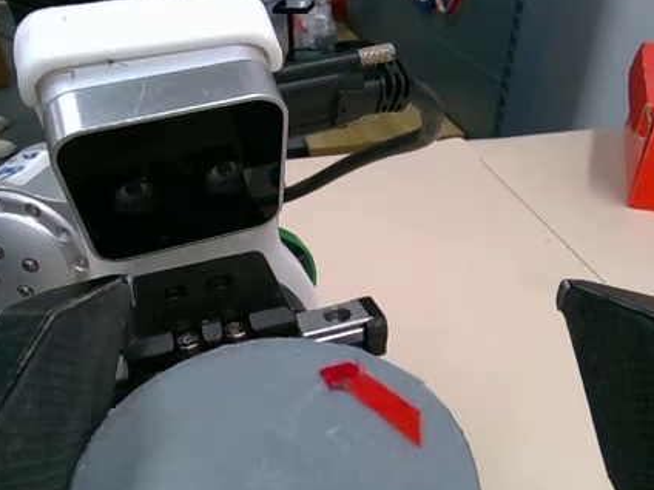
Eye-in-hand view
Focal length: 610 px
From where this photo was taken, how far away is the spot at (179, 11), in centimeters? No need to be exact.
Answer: 12 cm
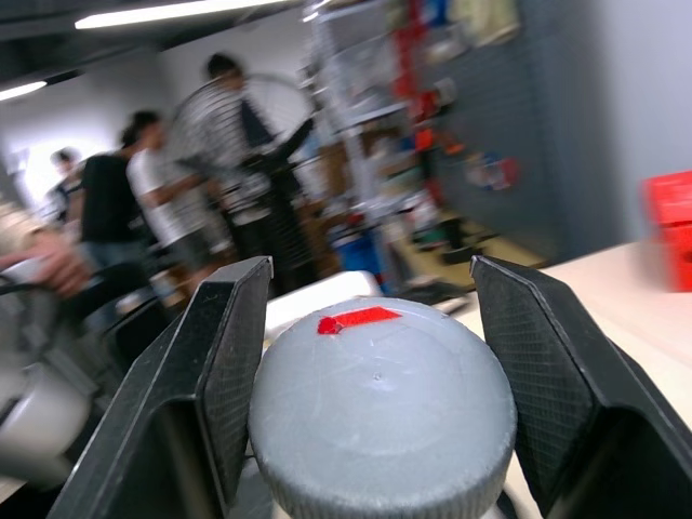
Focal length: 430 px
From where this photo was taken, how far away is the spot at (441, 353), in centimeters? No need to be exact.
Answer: 8 cm
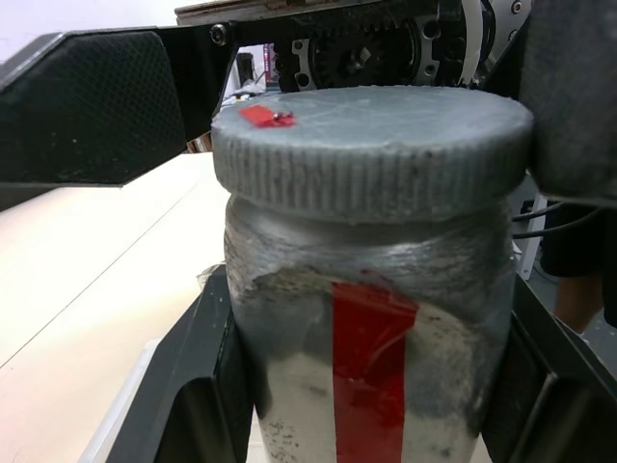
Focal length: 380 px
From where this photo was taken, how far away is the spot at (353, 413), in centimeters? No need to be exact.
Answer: 6 cm
